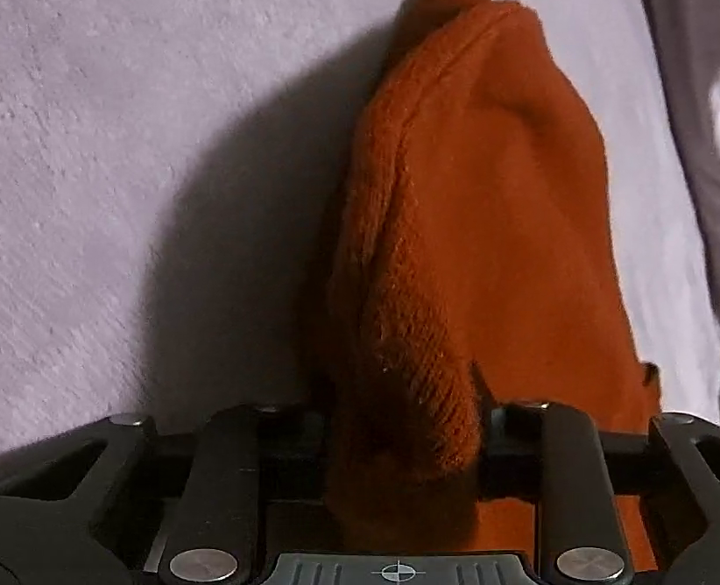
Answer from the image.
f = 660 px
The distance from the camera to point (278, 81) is 5.4 inches.
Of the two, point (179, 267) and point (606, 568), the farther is point (179, 267).
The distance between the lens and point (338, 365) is 4.9 inches.
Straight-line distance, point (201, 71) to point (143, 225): 1.3 inches.
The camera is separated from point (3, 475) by 3.2 inches.
